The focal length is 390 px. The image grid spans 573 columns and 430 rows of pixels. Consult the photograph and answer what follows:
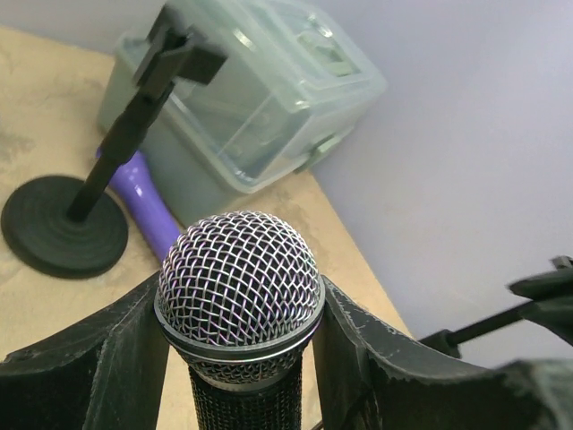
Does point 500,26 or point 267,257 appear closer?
point 267,257

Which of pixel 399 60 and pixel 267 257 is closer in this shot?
pixel 267 257

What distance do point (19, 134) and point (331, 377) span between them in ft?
1.347

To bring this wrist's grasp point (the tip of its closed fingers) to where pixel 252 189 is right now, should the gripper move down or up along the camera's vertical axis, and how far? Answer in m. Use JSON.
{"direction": "up", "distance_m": 0.051}

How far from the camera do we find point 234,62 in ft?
1.165

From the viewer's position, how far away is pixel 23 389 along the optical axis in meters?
0.049

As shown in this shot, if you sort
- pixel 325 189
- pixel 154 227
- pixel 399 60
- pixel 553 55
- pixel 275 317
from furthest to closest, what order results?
pixel 325 189 → pixel 399 60 → pixel 553 55 → pixel 154 227 → pixel 275 317

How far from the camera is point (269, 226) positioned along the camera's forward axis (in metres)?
0.114

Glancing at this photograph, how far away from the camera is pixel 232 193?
1.290 ft

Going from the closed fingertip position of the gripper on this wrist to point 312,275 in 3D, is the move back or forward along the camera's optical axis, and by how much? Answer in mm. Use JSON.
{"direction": "back", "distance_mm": 33}

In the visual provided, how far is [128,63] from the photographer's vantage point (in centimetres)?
38.2

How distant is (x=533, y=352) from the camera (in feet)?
2.038

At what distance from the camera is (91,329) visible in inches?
3.37

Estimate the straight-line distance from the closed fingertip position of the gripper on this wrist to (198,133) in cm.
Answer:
26.7

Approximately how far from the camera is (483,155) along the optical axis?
2.135 feet

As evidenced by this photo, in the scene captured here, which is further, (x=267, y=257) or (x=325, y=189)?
(x=325, y=189)

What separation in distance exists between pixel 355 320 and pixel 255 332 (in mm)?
26

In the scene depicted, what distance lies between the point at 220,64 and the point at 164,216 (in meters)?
0.192

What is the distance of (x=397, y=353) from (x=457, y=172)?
0.665 metres

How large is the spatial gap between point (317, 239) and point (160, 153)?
317mm

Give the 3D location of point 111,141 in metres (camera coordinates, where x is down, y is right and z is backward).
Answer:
(-0.055, -0.130, -0.278)

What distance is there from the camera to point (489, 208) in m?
0.649

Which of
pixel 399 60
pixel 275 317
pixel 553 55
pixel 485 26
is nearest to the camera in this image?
pixel 275 317

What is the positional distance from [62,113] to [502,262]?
0.671 metres

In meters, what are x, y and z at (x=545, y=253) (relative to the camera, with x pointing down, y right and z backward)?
(0.058, 0.393, -0.607)

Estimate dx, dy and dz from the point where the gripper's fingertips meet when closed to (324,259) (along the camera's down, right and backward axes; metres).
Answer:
(0.046, 0.076, -0.478)

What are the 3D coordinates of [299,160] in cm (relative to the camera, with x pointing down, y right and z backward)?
(-7.0, 1.6, -50.0)
